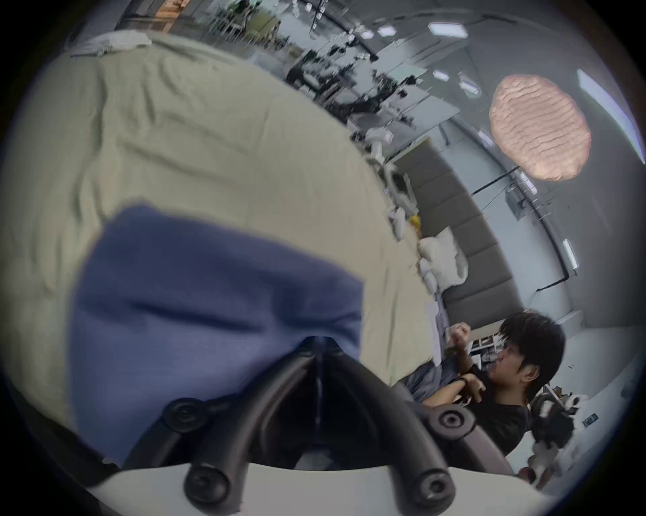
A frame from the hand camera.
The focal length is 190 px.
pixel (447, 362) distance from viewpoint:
51cm
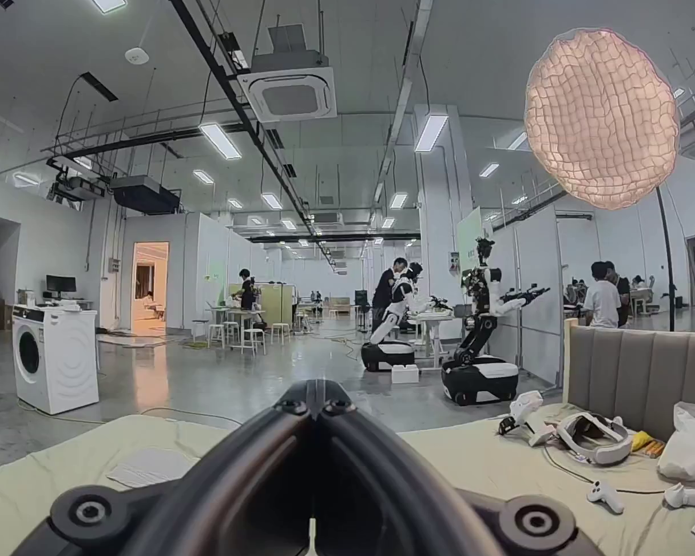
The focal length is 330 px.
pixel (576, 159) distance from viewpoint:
127cm
